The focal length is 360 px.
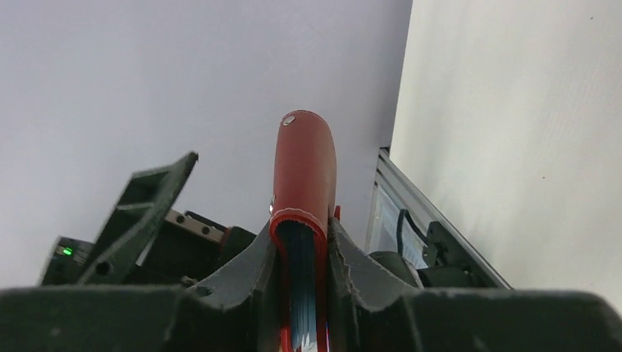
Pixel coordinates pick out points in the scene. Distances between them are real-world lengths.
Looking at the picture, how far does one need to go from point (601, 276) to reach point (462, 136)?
0.673 feet

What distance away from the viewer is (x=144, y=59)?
0.517 metres

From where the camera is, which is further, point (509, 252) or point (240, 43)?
point (240, 43)

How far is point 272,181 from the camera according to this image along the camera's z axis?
0.662 meters

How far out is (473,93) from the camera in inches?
15.96

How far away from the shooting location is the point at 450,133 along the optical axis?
455mm

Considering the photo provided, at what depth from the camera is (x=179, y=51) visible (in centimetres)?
52.3

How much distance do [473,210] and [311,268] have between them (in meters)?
0.360

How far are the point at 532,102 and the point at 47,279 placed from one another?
1.403 feet

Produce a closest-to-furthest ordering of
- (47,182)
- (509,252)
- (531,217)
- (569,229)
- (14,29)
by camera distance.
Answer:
(569,229), (531,217), (509,252), (14,29), (47,182)

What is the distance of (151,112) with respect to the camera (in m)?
0.555

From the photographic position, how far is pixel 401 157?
592mm

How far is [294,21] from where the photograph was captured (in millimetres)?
537

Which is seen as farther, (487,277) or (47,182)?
(47,182)

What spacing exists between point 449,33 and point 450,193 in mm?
200

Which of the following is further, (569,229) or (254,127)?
(254,127)

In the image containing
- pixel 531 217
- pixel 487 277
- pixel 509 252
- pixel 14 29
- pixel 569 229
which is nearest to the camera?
pixel 569 229

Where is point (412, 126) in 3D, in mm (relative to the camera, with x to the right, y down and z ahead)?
(156, -75, 548)

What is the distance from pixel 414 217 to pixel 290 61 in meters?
0.315

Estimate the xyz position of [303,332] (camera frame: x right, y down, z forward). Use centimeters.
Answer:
(-0.3, 5.1, 11.5)

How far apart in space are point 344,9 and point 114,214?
461 millimetres

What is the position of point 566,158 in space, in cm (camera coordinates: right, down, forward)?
(21.3, -1.4, 29.5)

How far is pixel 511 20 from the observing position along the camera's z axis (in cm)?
34.4
